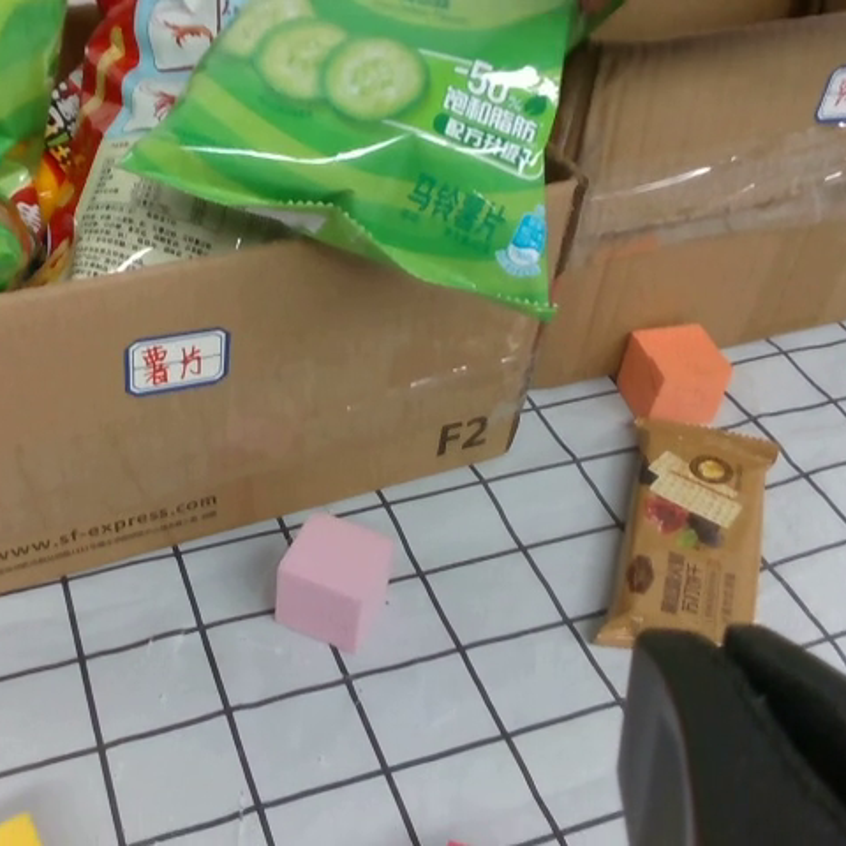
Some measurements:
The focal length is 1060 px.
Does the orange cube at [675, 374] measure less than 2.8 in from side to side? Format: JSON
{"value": true}
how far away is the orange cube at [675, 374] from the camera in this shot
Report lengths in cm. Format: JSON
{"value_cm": 50.7}
